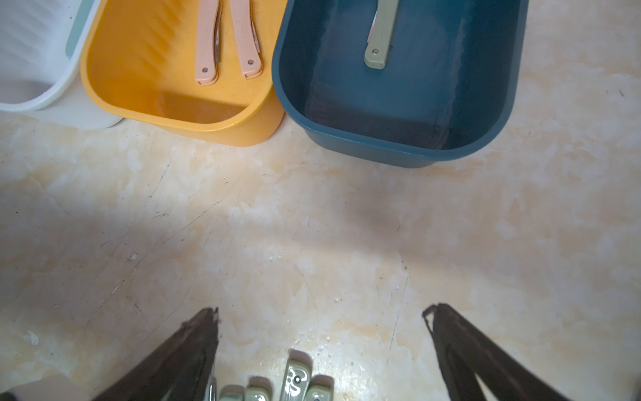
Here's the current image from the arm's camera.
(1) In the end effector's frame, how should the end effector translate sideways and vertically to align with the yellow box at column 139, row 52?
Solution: Left by 7.0 inches, then up by 4.3 inches
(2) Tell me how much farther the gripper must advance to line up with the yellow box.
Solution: Around 7.5 inches
